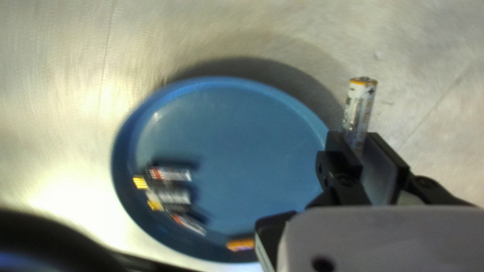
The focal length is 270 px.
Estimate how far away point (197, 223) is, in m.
0.34
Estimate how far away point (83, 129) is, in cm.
28.9
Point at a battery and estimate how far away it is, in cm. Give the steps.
Pixel: (359, 103)
Edges: (344, 112), (369, 117)
Size in the image = sqrt((369 - 344)^2 + (117 - 112)^2) = 25 px
Physical size: about 1.3 cm
Depth = focal length * physical size / size in the image = 270 * 1.3 / 25 = 14.0 cm
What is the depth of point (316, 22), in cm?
22.3
